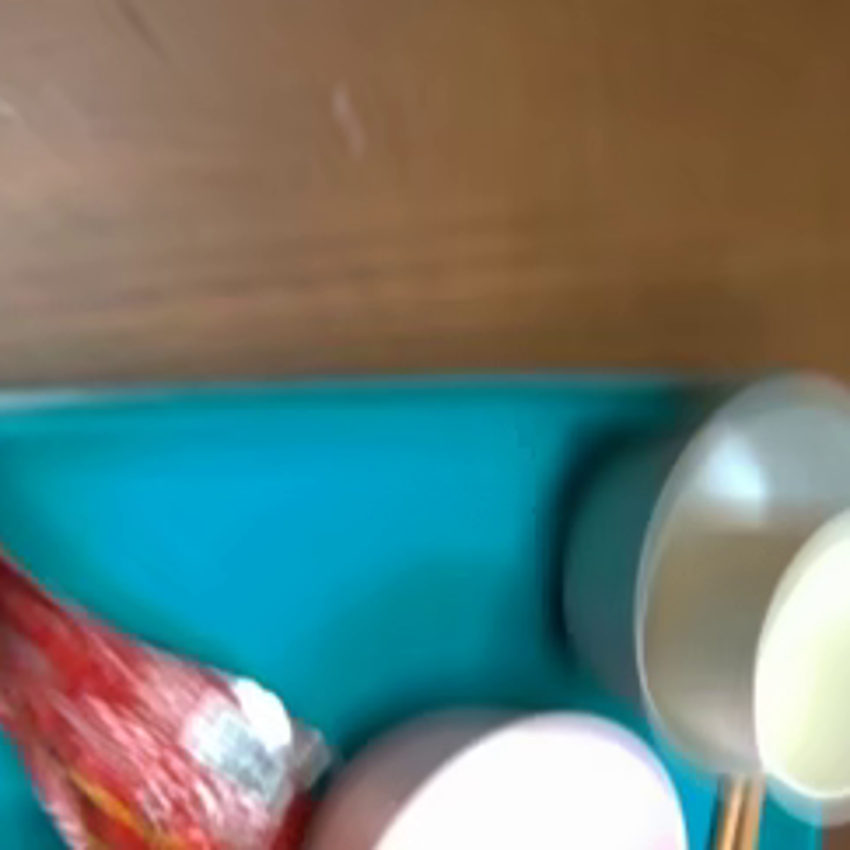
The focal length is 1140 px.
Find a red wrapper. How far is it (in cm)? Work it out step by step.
Pixel: (166, 753)
Edge pixels: (45, 806), (189, 662)
Size in the image = √((189 − 45)² + (806 − 662)²) = 204 px
True size ≈ 5.0 cm
Depth = focal length × true size / size in the image = 1140 × 5.0 / 204 = 27.9 cm
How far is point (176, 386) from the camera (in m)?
0.288
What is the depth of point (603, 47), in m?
0.341
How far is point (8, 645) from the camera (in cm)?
27.2
